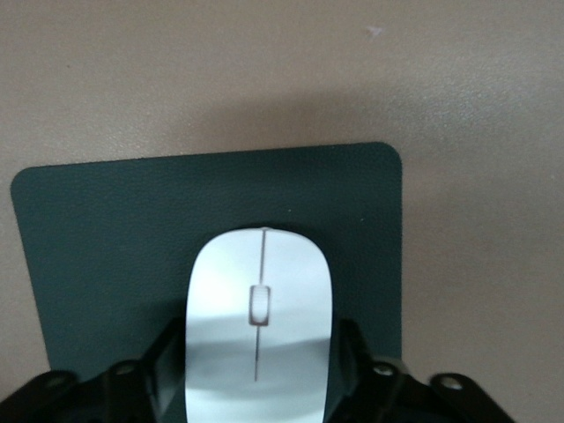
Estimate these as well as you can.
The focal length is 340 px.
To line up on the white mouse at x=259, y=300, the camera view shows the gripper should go up.
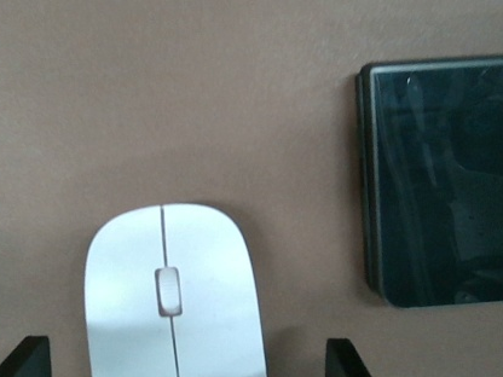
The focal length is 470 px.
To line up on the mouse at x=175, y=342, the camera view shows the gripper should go up.
